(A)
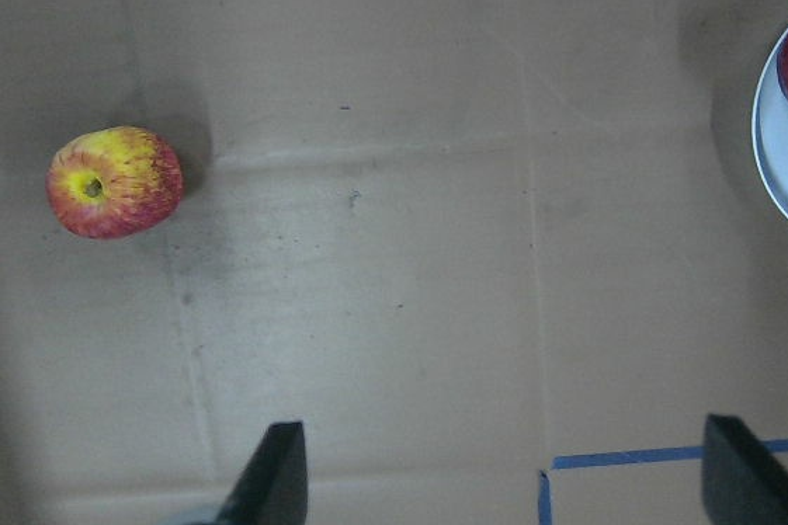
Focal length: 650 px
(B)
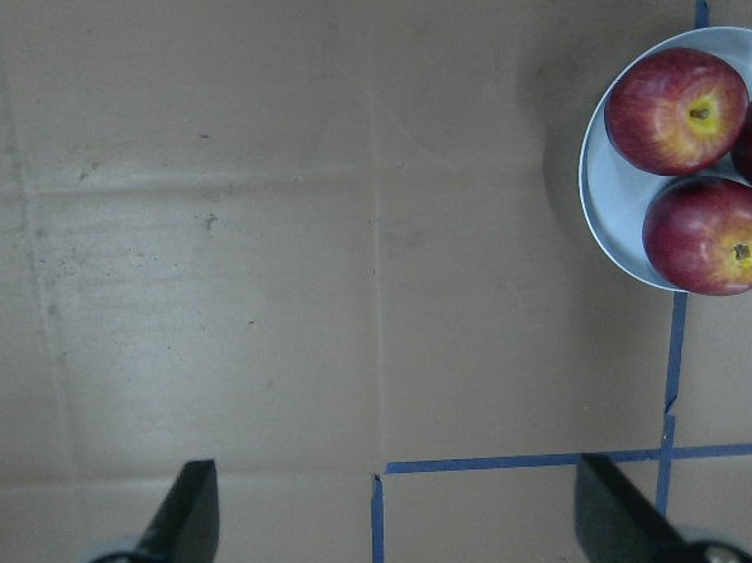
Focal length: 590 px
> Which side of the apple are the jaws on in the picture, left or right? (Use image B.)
left
